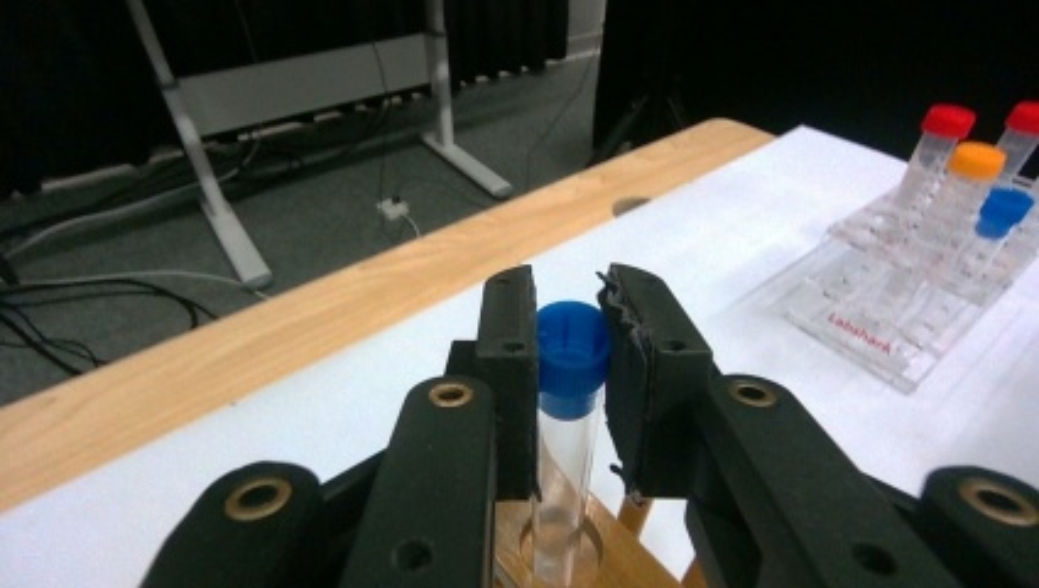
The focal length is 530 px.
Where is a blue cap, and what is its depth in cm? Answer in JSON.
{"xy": [572, 322], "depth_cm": 8.9}
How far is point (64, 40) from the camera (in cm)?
146.9
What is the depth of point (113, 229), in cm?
148.9
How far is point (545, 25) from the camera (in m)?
2.39
